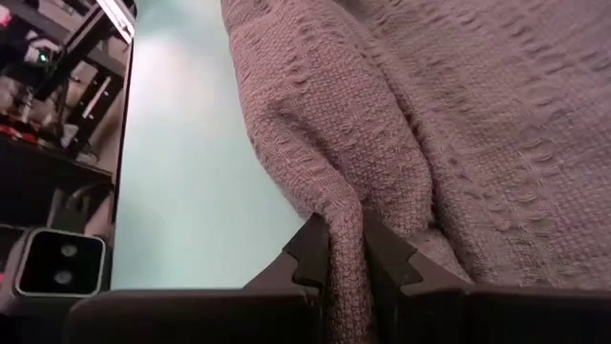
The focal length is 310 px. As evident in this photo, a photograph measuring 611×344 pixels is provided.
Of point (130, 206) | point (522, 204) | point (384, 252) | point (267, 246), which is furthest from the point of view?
point (130, 206)

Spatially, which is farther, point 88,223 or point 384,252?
point 88,223

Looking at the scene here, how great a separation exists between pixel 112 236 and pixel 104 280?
0.032 m

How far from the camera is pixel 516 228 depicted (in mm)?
100

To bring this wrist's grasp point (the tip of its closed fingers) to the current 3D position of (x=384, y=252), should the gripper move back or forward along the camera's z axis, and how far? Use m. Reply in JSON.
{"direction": "back", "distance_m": 0.035}

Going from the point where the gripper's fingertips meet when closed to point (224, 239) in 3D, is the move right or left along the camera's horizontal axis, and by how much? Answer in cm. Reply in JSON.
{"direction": "left", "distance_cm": 5.4}

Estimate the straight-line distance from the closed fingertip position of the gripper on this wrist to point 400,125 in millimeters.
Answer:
44

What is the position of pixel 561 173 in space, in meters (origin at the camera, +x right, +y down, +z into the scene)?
(0.083, 0.000, 0.100)

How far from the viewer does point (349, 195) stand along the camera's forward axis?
0.093m

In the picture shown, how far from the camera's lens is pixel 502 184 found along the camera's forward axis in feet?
0.352

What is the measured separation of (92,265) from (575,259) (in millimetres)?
254

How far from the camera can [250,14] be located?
0.472ft

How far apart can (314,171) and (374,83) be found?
0.045 meters

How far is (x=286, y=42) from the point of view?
12.4 cm

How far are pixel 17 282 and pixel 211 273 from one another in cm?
12.3

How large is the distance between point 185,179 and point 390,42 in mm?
149

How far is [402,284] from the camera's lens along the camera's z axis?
6.1 centimetres

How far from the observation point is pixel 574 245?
9.2 centimetres

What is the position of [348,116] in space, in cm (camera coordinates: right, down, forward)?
(1.5, -2.1, 11.2)

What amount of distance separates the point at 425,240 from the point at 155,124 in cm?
23.6

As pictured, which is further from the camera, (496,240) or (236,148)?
(236,148)

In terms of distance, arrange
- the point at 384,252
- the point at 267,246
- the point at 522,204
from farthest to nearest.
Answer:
the point at 267,246 > the point at 522,204 > the point at 384,252

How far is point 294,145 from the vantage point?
0.345ft

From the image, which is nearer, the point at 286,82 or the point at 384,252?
the point at 384,252

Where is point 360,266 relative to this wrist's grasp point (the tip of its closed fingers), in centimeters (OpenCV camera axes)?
(0.4, 0.6, -2.7)

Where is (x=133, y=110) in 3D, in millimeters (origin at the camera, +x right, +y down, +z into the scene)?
(-168, -61, 297)

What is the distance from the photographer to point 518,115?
4.41 inches
